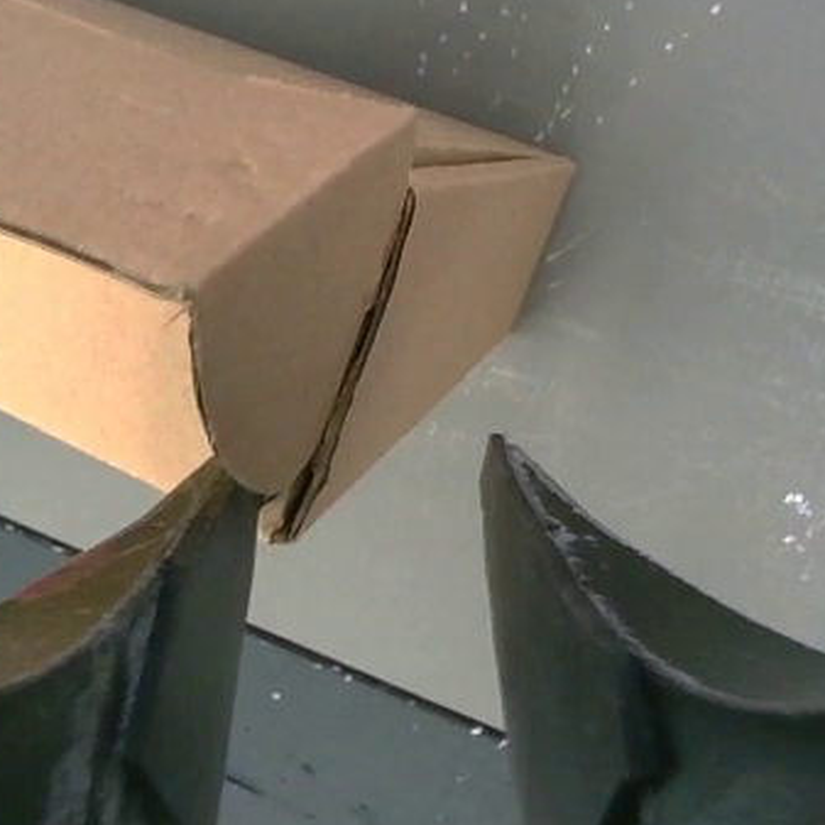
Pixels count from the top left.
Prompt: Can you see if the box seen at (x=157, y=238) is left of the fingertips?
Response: yes

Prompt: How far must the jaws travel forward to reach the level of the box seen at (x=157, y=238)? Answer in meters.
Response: 0.015 meters

